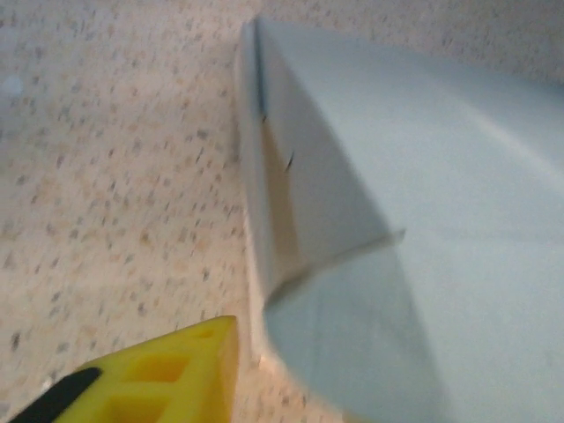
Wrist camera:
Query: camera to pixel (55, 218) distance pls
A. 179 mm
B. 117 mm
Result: B.
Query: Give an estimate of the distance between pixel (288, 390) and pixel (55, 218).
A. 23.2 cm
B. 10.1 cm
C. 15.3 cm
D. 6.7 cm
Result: B.
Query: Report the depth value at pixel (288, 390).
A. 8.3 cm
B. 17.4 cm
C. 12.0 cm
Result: C.
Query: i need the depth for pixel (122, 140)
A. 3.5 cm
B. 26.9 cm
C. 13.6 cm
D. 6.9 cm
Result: C.
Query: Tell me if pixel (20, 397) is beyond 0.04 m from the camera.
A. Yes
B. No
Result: A.
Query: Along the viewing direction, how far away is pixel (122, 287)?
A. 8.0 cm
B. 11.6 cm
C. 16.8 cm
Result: B.
